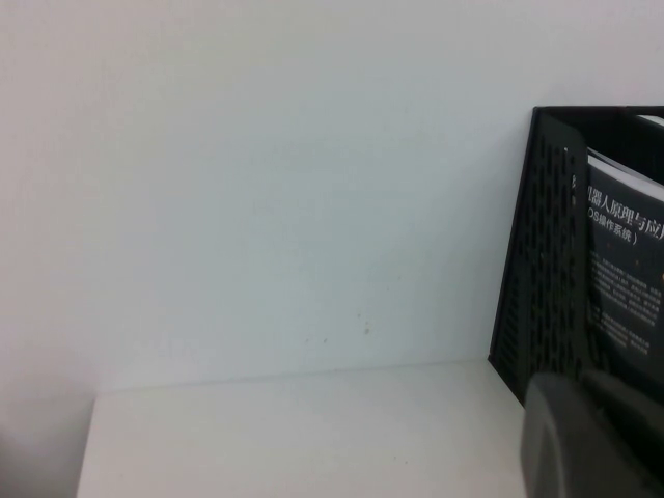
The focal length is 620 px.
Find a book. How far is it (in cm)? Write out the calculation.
Pixel: (626, 201)
Endpoints: (625, 166), (625, 360)
Size in pixels = 360 - 166 = 194 px
Physical size ~ 15.1 cm
Distance from the camera = focal length * physical size / size in pixels = 620 * 15.1 / 194 = 48.3 cm
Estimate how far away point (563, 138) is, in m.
0.533
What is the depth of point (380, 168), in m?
0.576
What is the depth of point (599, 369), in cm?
52.4
